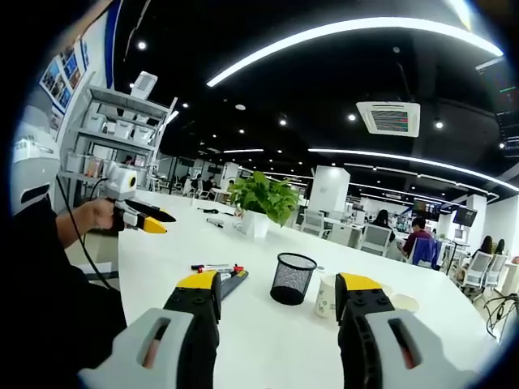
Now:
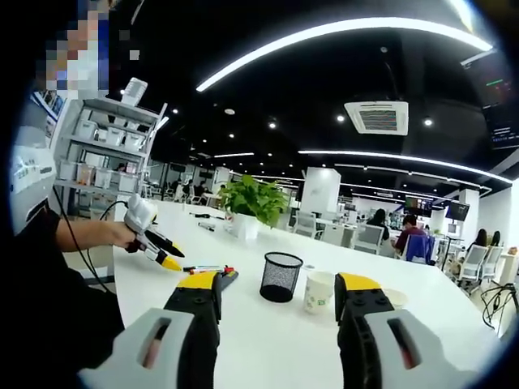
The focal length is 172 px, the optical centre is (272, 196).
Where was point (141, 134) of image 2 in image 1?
[150, 127]
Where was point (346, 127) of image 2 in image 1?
[357, 127]
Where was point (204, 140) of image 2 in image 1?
[214, 135]
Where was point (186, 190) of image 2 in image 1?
[195, 184]
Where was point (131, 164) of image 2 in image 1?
[140, 158]
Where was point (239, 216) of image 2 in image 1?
[249, 213]
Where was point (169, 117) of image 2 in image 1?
[178, 112]
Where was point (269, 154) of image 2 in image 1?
[279, 151]
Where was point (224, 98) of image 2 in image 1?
[234, 94]
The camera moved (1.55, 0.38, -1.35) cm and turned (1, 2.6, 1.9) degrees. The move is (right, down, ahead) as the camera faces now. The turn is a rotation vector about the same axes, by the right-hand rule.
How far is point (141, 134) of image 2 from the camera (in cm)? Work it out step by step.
Same point in image 1: (150, 127)
Lens distortion: too large to triangulate
Estimated depth ≈ 176.3 cm
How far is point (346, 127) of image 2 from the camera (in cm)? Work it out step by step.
Same point in image 1: (357, 127)
Lens distortion: too large to triangulate
Estimated depth ≈ 311.3 cm
